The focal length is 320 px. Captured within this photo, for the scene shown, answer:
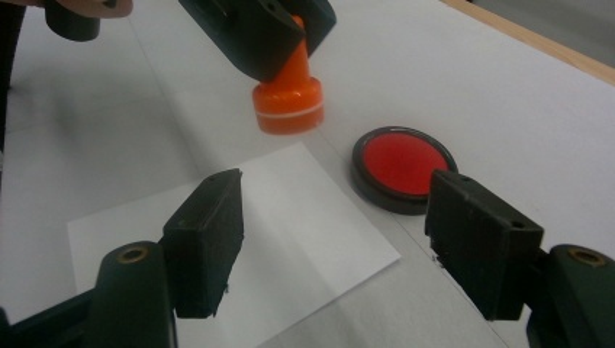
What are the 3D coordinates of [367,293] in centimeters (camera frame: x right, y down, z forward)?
(3.1, 6.0, 15.7)

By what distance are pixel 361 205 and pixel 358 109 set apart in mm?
96

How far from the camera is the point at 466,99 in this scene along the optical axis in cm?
27.6

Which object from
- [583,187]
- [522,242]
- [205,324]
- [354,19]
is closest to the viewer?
[522,242]

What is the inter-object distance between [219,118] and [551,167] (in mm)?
246

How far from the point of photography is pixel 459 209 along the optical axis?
74mm

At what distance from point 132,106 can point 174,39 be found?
0.111m

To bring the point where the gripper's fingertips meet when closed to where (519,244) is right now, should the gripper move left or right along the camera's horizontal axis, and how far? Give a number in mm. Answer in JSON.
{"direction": "right", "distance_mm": 32}

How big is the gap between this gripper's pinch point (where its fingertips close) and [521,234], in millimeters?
62

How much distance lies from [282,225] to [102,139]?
0.143 metres

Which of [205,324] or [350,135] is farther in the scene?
[350,135]

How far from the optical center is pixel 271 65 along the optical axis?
9.9 centimetres

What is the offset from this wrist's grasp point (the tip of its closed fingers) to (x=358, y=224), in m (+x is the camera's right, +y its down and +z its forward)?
(0.022, 0.021, 0.071)

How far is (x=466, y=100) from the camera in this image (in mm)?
274

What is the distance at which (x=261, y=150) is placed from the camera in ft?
0.722

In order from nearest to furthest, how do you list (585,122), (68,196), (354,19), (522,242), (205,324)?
(522,242), (205,324), (68,196), (585,122), (354,19)

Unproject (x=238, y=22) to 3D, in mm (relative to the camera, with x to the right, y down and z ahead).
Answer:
(-20, -45, 92)

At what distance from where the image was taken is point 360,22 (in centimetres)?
36.8

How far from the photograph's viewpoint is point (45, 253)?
6.33 inches

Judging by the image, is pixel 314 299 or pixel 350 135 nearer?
pixel 314 299

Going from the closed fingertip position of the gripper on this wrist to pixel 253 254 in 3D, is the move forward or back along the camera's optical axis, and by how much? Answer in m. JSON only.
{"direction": "forward", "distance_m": 0.055}

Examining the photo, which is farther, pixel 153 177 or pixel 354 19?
pixel 354 19

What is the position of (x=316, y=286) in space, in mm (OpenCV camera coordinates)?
(5, 56, 158)

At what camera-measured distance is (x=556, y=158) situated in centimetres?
23.1

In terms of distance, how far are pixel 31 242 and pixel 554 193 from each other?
1.031ft

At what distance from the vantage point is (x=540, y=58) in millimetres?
334

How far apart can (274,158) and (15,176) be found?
0.522 feet
